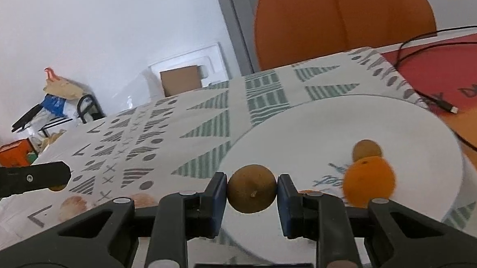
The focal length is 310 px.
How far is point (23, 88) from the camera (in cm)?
183.1
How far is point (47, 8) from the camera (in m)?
1.602
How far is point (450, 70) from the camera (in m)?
0.382
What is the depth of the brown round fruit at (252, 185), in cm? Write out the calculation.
Real size ≈ 2.1 cm
Opposite edges: (252, 164), (252, 213)
Apparent size = 213 − 164 = 49 px
Distance from the camera = focal length × real size / apparent size = 310 × 2.1 / 49 = 13.3 cm
